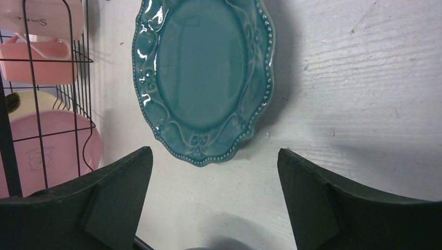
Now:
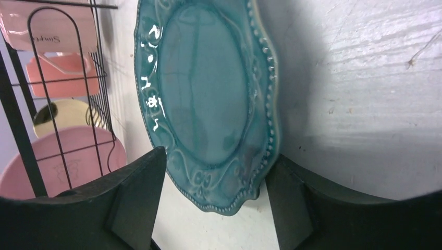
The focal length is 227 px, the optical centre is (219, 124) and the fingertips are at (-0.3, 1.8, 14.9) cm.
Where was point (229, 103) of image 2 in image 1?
[229, 71]
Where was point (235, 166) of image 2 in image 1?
[233, 119]
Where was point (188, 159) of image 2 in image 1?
[184, 127]
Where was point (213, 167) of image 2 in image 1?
[210, 129]
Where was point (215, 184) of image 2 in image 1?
[212, 139]
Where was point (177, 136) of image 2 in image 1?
[173, 109]
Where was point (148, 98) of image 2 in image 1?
[144, 77]
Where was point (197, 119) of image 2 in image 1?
[195, 90]
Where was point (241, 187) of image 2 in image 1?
[240, 131]
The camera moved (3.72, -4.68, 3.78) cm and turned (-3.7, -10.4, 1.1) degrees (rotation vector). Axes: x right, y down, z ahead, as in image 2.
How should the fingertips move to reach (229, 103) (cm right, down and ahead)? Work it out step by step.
Match in image 1: (229, 71)
Lens distortion: small
With the camera's turn undone = (229, 71) rotated by (3.7, 10.4, -1.1) degrees = (270, 53)
Disparity in y = 53 − 103 = -50 px
Pixels from centre = 53 − 124 = -71 px
Depth = (focal length × move down − pixels from centre × move ahead) ÷ disparity = (227 × (-4.68) − (-71) × 3.78) ÷ (-50) = (-1062.36 − (-268.38)) ÷ (-50) = -793.98 ÷ (-50) = 15.9 cm
Right of the camera = (x − centre x) × depth ÷ focal length = (229 − 219) × 15.9 ÷ 227 = 0.7 cm
Down from the camera = (y − centre y) × depth ÷ focal length = (103 − 124) × 15.9 ÷ 227 = -1.5 cm
From the fingertips = (right, down, depth) − fingertips = (0.7, -1.5, 15.9) − (-0.3, 1.8, 14.9) = (1.0, -3.3, 1.0) cm
Between the fingers? no
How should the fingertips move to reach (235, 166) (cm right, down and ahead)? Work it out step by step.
Match in image 1: (233, 119)
Lens distortion: small
With the camera's turn undone = (233, 119) rotated by (3.7, 10.4, -1.1) degrees = (275, 103)
Disparity in y = 103 − 166 = -63 px
Pixels from centre = 103 − 124 = -21 px
Depth = (focal length × move down − pixels from centre × move ahead) ÷ disparity = (227 × (-4.68) − (-21) × 3.78) ÷ (-63) = (-1062.36 − (-79.38)) ÷ (-63) = -982.98 ÷ (-63) = 15.6 cm
Right of the camera = (x − centre x) × depth ÷ focal length = (235 − 219) × 15.6 ÷ 227 = 1.1 cm
Down from the camera = (y − centre y) × depth ÷ focal length = (166 − 124) × 15.6 ÷ 227 = 2.9 cm
From the fingertips = (right, down, depth) − fingertips = (1.1, 2.9, 15.6) − (-0.3, 1.8, 14.9) = (1.4, 1.1, 0.7) cm
Between the fingers? maybe
